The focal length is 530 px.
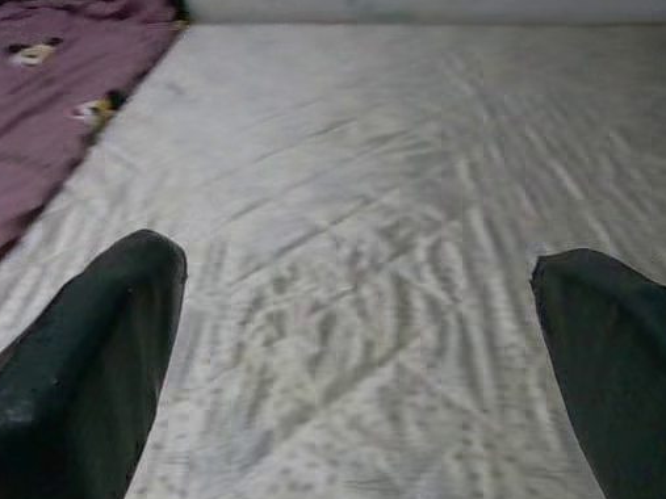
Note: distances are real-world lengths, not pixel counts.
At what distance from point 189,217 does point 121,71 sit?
0.466 metres

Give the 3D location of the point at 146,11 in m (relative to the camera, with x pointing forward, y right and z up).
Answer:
(1.164, -0.417, 0.532)

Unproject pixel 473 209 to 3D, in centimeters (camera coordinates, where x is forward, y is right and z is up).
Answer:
(72.0, 18.7, 5.4)

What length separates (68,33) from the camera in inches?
44.67

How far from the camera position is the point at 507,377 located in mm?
518

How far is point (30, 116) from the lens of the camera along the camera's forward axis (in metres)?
0.865

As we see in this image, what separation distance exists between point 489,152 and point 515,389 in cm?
43.3

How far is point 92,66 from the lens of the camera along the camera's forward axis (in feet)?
3.298

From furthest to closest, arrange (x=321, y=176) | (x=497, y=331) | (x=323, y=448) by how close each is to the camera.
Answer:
1. (x=321, y=176)
2. (x=497, y=331)
3. (x=323, y=448)

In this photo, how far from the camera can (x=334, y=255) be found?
648mm

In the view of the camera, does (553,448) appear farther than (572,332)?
Yes

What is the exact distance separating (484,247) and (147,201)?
45.2 centimetres

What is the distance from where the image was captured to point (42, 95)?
917 mm

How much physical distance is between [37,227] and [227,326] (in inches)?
12.83

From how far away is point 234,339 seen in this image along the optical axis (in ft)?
1.802

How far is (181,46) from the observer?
1.175 meters

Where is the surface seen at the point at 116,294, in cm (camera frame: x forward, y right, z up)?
(7.2, -3.0, -0.6)

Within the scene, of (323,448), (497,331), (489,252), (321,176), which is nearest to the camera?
(323,448)

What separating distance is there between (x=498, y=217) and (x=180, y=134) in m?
0.518

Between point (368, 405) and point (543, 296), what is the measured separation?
41.1 cm

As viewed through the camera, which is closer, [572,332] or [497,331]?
[572,332]

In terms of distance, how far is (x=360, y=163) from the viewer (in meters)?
0.804
